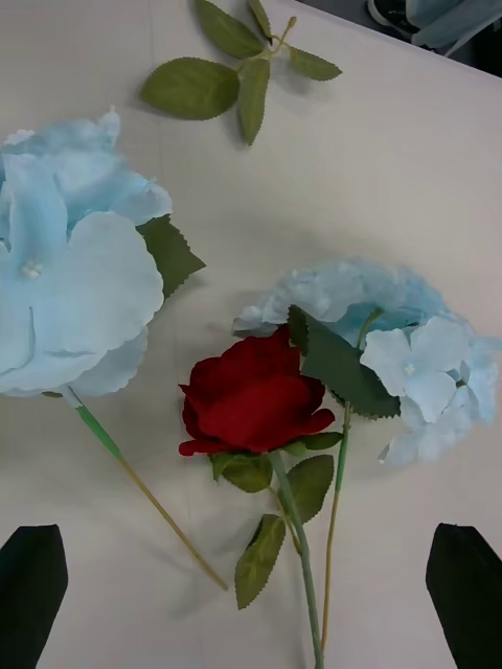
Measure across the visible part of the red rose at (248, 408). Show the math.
Physical span ≈ 5.9 cm
Edges: (228, 349), (263, 451)
Apparent span = √((263 - 228)² + (451 - 349)²) = 108 px
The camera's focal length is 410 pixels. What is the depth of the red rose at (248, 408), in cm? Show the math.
Depth = focal length × physical span / apparent span = 410 × 5.9 / 108 = 22.4 cm
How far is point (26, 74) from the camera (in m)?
0.236
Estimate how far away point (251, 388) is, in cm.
20.6
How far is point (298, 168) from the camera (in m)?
0.317
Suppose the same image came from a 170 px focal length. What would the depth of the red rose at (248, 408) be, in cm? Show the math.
Depth = focal length × physical span / apparent span = 170 × 5.9 / 108 = 9.3 cm
